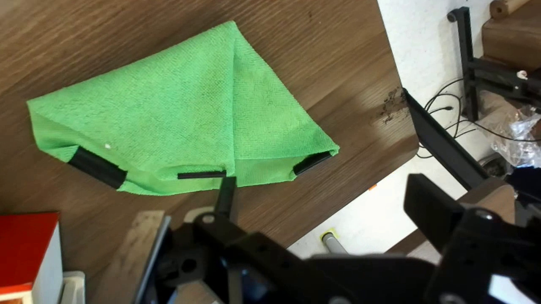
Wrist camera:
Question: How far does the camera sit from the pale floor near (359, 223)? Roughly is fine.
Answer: 1505 millimeters.

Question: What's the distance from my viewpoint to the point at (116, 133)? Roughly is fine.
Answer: 281 millimeters.

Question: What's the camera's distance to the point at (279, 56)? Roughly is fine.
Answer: 303 millimeters.

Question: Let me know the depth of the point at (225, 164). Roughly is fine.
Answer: 321 millimeters.

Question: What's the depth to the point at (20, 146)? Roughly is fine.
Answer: 263 millimeters.

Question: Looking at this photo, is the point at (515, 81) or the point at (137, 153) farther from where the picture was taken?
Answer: The point at (515, 81).

